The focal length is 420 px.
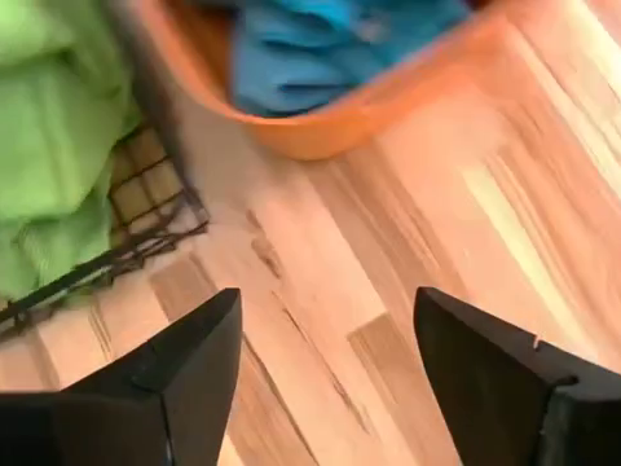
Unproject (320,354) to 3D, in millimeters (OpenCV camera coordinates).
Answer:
(6, 81, 280)

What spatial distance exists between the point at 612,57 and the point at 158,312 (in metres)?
0.36

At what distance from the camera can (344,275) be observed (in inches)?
11.25

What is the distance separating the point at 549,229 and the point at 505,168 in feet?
0.16

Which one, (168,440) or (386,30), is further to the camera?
(386,30)

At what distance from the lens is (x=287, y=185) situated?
0.30 metres

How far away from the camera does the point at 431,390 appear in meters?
0.27

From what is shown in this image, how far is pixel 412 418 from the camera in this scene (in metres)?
0.27

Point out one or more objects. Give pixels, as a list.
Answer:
- wire basket [153, 194]

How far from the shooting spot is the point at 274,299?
28.6cm

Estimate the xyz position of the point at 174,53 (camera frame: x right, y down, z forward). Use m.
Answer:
(-0.060, -0.079, 0.182)

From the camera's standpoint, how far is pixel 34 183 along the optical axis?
228 mm

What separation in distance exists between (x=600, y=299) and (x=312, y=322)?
0.609ft

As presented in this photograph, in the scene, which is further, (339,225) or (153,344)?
(339,225)

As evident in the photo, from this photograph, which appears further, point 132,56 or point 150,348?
point 132,56

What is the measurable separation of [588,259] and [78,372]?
0.35 meters

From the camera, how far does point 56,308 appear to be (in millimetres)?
294

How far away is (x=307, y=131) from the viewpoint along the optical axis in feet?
0.63
